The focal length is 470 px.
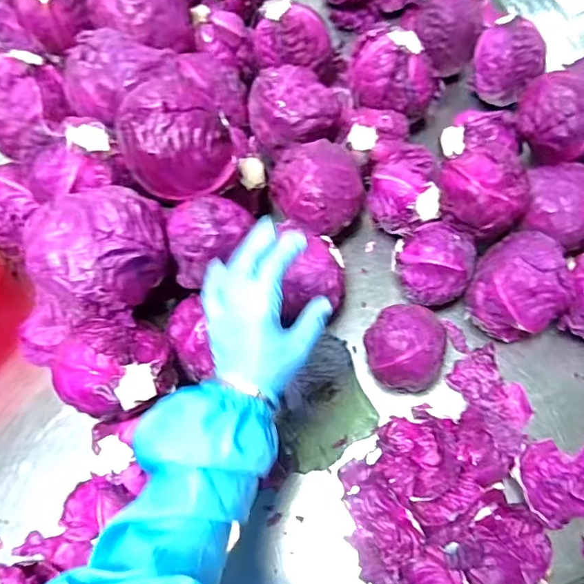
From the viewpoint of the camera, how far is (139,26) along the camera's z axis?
687 millimetres

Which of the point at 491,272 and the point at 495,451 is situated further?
the point at 491,272

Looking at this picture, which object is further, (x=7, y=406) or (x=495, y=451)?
(x=7, y=406)

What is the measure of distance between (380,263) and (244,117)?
0.271m

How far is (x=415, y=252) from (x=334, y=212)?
0.384ft

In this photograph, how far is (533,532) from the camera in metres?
0.462

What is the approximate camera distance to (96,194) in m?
0.504

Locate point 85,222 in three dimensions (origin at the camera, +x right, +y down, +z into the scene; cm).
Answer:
(-18.3, -5.6, 49.2)

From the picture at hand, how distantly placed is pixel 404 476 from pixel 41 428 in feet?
1.545

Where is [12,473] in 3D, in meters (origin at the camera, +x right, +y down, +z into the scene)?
(-0.342, 0.234, 0.624)

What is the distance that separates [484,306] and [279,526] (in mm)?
359

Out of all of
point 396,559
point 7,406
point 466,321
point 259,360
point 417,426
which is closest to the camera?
point 259,360

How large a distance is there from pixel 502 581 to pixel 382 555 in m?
0.134

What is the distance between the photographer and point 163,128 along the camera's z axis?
0.523 meters

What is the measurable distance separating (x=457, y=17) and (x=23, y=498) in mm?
853

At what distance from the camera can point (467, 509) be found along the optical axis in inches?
18.61

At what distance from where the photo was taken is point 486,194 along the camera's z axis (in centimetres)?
53.3

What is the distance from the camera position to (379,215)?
64.2cm

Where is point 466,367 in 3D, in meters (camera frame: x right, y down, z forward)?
(0.228, 0.099, 0.575)

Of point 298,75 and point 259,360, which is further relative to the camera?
point 298,75

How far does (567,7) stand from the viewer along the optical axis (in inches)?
32.46

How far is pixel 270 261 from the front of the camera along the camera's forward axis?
0.429 m

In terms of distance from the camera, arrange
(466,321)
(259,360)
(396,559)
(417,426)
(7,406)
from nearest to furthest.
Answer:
(259,360), (396,559), (417,426), (466,321), (7,406)
